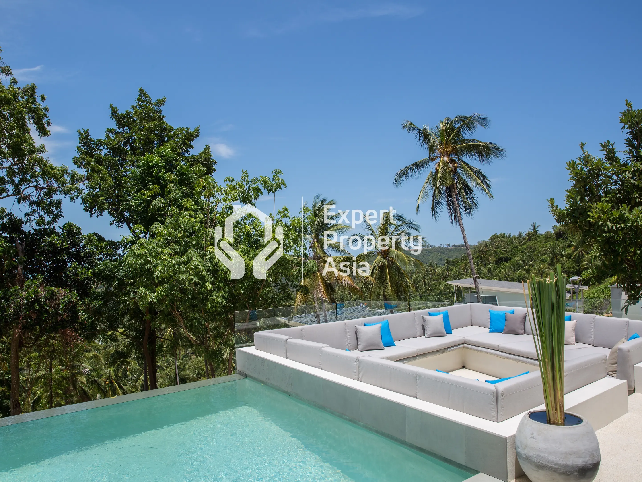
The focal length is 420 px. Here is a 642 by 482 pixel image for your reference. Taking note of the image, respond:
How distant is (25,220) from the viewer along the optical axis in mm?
9509

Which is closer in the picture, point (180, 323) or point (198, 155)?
point (180, 323)

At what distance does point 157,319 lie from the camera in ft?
32.4

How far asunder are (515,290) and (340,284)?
7564 millimetres

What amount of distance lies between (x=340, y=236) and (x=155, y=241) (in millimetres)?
7039

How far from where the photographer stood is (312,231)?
1443 cm

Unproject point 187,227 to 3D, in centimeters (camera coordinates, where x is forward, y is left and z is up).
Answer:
(901, 286, 28)

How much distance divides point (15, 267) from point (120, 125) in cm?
528

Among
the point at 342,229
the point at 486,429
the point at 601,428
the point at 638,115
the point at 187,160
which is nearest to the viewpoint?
the point at 486,429

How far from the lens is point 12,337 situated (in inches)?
352

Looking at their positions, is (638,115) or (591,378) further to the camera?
(638,115)

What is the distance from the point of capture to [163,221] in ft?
33.1

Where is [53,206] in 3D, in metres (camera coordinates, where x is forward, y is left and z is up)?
(9.87, 6.28, 0.81)

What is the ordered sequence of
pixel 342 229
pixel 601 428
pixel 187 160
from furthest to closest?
pixel 342 229 → pixel 187 160 → pixel 601 428

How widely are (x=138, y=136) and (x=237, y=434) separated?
10402 mm

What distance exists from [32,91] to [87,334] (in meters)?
6.02

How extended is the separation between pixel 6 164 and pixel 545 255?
3193 cm

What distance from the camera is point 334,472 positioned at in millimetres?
2817

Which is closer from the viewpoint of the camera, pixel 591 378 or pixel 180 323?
pixel 591 378

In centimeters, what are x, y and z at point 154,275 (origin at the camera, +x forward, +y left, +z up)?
(834, 330, -68)

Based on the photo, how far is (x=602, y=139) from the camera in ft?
23.9

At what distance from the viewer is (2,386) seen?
12.4m

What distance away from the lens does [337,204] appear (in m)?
14.9
